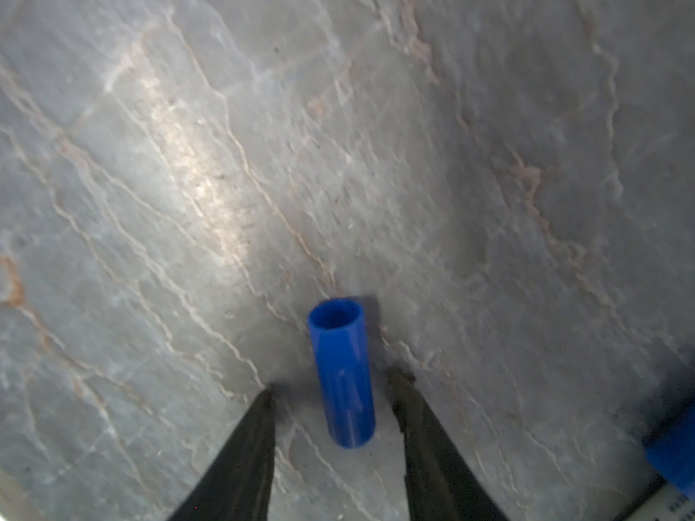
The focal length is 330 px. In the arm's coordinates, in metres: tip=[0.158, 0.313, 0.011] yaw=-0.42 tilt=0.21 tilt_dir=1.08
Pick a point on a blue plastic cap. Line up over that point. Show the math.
Blue plastic cap: at (338, 317)
Going straight down, the gripper lands at: (335, 409)
Offset right in the image ≈ 0.001 m
Offset up in the image ≈ 0.029 m
Image right, in the arm's axes = (cos(yaw), sin(yaw)) = (cos(-0.42), sin(-0.42)) = (0.913, -0.408)
Image up, in the arm's axes = (-sin(yaw), cos(yaw)) = (0.408, 0.913)
Move = offset right · image right + offset up · image up = 0.001 · (0.913, -0.408) + 0.029 · (0.408, 0.913) = (0.013, 0.026) m
Goal = tip + move = (0.158, 0.313) + (0.013, 0.026) = (0.171, 0.339) m
Length of the move = √(0.013² + 0.026²) = 0.029 m
Lined up to begin with (within 0.02 m)? 0.029 ≥ 0.02, so no
